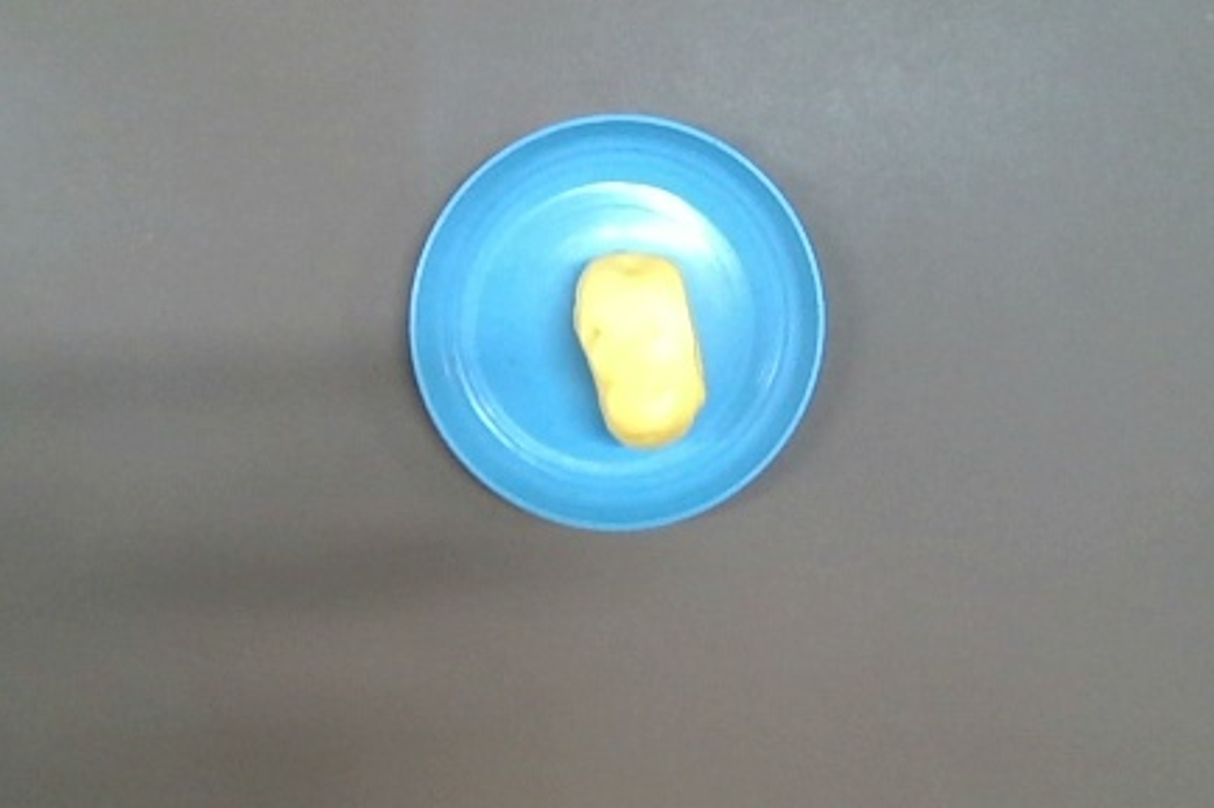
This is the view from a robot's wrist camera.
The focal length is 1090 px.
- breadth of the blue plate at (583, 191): 20 centimetres
